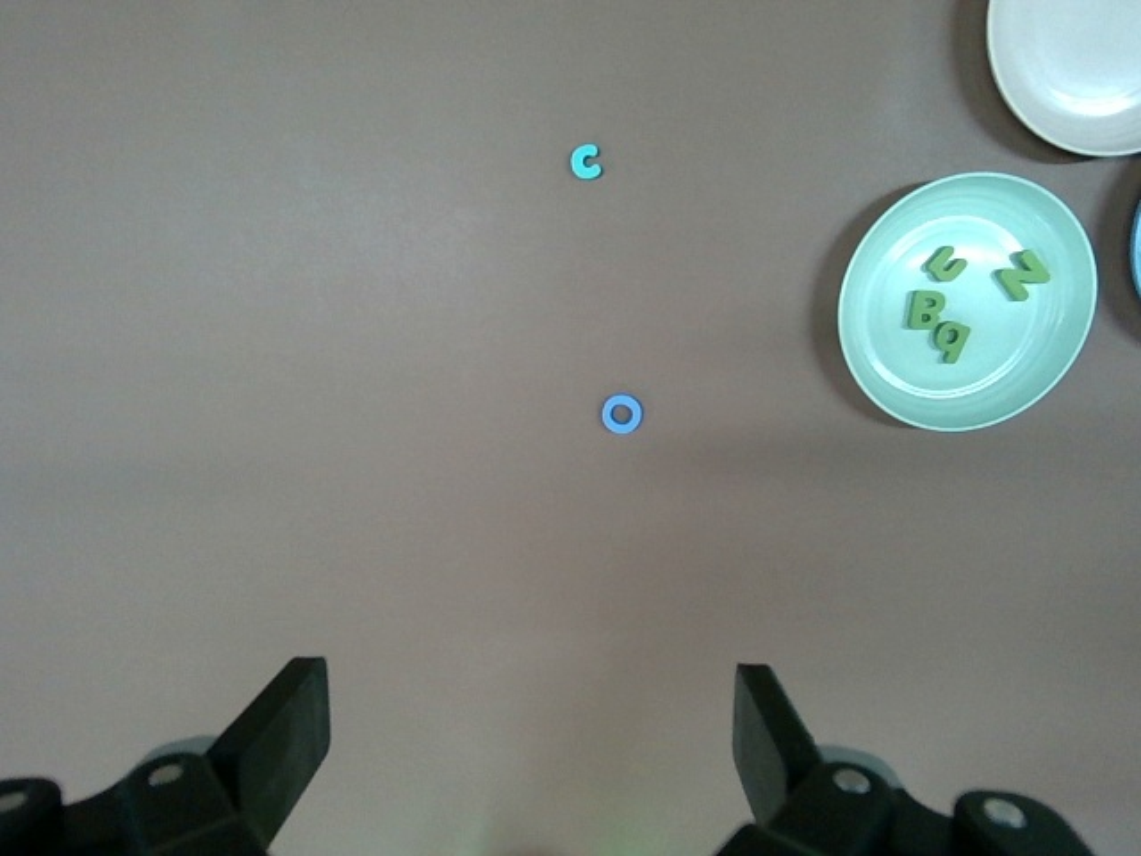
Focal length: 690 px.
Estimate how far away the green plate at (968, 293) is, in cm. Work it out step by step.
Physical size ≈ 19.8 cm
Opposite edges: (870, 398), (1063, 205)
Apparent size = sqrt((1063 - 870)^2 + (398 - 205)^2) = 273 px
Distance from the camera = focal length * physical size / apparent size = 690 * 19.8 / 273 = 50.0 cm
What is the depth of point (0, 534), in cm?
62.4
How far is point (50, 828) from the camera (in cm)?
9.7
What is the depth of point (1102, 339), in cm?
56.2
